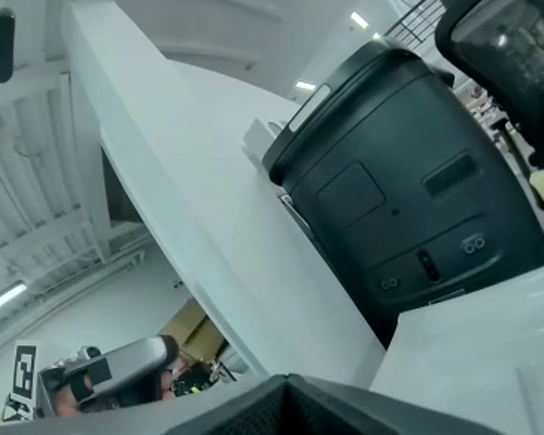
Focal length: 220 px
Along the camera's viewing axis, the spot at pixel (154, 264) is 377.6 cm out.
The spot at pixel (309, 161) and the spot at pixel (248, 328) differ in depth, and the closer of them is the spot at pixel (248, 328).
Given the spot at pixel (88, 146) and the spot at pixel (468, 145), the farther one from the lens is the spot at pixel (88, 146).
